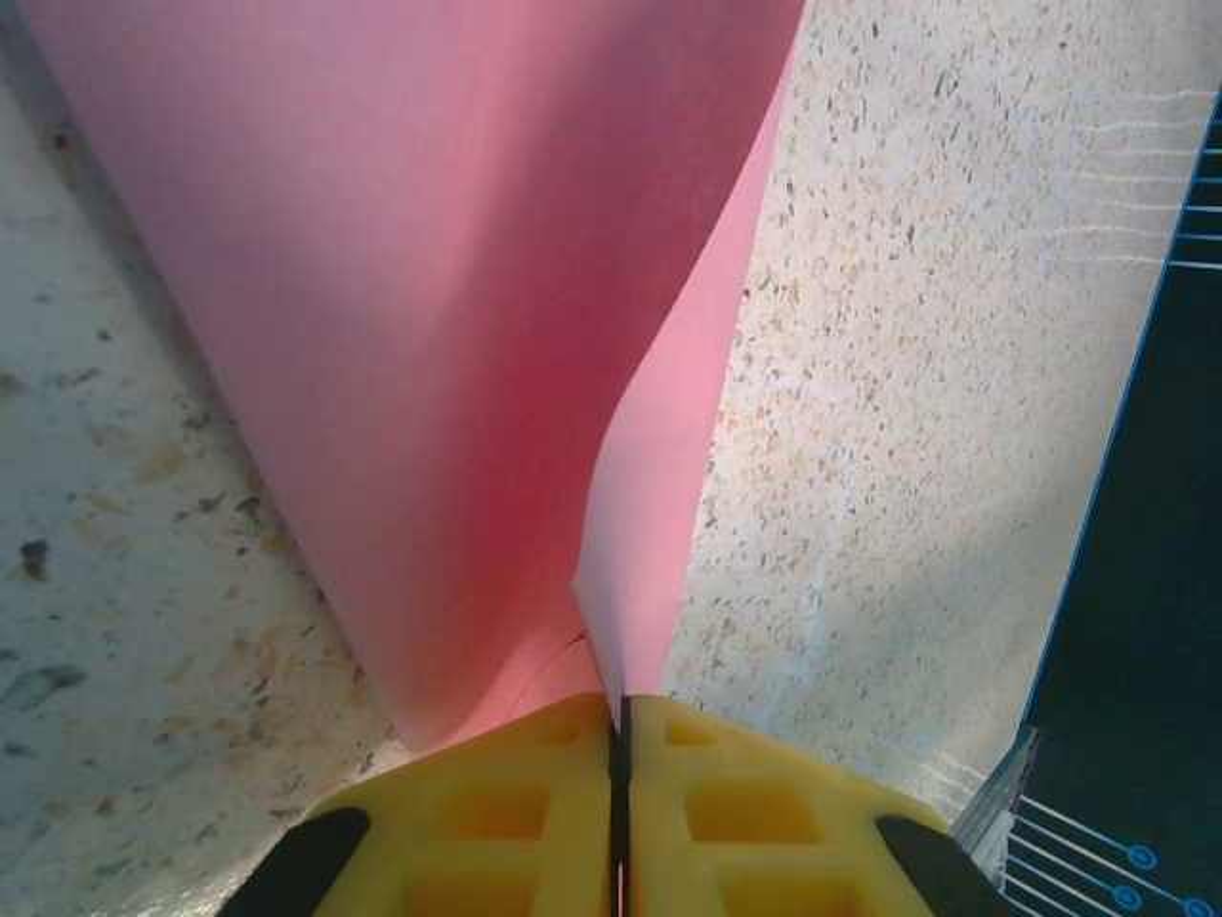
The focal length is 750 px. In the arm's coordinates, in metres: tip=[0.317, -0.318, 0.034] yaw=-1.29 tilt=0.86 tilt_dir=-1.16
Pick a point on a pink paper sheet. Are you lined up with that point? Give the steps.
Pink paper sheet: pixel (447, 230)
Spot straight below the gripper: (505, 658)
Gap right in the picture: about -0.004 m
Gap up in the picture: about 0.059 m
Picture right, in the arm's axes = (cos(yaw), sin(yaw)) = (cos(-1.29), sin(-1.29)) = (0.277, -0.961)
Picture up, in the arm's axes = (-sin(yaw), cos(yaw)) = (0.961, 0.277)
Move = gap right * picture right + gap up * picture up = -0.004 * (0.277, -0.961) + 0.059 * (0.961, 0.277) = (0.056, 0.020) m
Target = tip + move = (0.317, -0.318) + (0.056, 0.020) = (0.373, -0.298) m
Length of the move = sqrt(0.056^2 + 0.020^2) = 0.059 m
Lined up (within 0.02 m)? 0.059 >= 0.02, so no
